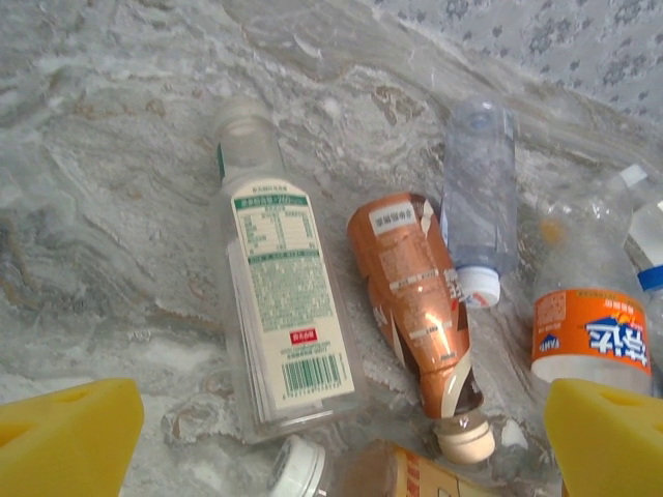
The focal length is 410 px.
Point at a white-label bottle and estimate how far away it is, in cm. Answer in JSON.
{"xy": [281, 312], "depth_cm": 19.0}
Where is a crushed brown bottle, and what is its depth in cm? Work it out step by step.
Location: (414, 295)
Edge pixels: (383, 198), (473, 463)
Size in the image = √((473 − 383)² + (463 − 198)²) = 280 px
Physical size ≈ 16.2 cm
Distance from the camera = focal length × physical size ÷ size in the image = 410 × 16.2 ÷ 280 = 23.7 cm
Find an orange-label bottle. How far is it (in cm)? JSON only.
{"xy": [591, 335], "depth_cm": 25.7}
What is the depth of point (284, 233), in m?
0.210
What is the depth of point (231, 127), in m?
0.256
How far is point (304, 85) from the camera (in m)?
0.350
